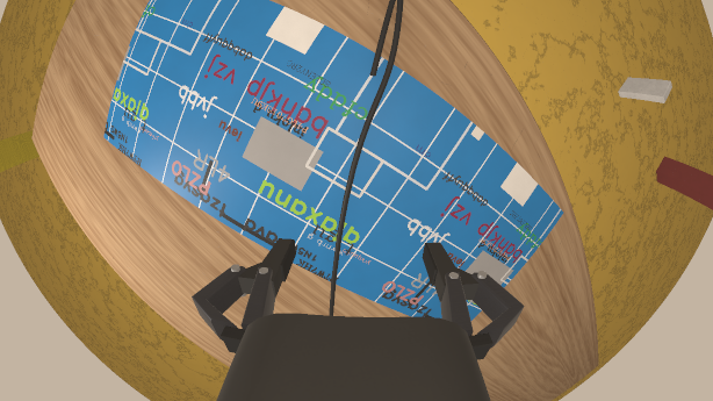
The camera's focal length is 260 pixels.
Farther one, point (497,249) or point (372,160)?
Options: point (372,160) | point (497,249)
point (497,249)
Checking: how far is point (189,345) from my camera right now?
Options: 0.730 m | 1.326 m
1.326 m
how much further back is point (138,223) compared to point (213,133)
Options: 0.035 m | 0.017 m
0.035 m
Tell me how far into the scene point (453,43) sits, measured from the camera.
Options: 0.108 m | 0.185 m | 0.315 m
0.185 m
